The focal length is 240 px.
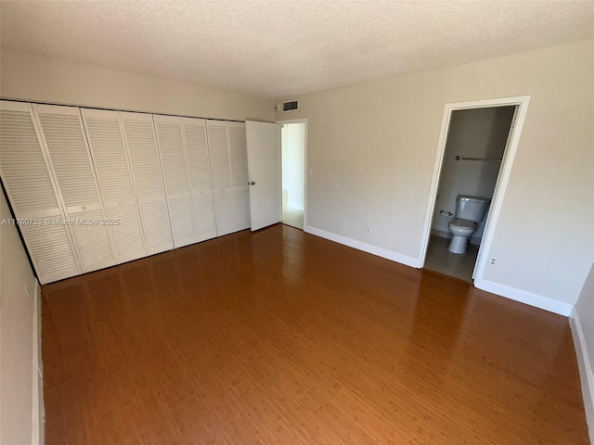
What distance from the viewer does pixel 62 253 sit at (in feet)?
9.04

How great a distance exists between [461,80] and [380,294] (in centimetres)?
241

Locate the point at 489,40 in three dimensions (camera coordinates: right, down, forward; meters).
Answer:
(1.52, -1.44, 1.88)

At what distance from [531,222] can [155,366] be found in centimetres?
355

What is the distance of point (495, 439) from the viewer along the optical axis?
133 centimetres

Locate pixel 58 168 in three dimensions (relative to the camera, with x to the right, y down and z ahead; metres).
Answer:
(-2.58, -0.59, 2.58)

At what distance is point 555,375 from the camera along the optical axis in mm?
1716

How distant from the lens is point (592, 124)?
1947 mm

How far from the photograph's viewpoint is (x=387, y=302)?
2.50 m

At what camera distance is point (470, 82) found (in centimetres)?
242

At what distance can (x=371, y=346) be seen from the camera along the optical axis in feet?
6.42

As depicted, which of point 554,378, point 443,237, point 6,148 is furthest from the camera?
point 443,237

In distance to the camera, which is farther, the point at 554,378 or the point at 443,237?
the point at 443,237

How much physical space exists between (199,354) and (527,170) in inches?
133

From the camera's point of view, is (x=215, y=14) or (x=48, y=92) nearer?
(x=215, y=14)

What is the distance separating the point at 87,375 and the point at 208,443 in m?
1.08

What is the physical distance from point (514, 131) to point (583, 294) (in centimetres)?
160

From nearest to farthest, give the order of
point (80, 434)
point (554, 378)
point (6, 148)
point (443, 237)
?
point (80, 434) < point (554, 378) < point (6, 148) < point (443, 237)

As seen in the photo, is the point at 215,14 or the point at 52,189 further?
the point at 52,189

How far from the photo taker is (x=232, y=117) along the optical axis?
390cm

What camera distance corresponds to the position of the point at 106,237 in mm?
3023

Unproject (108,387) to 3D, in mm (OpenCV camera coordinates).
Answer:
(-1274, 1111, 1604)

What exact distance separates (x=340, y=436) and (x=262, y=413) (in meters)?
0.47
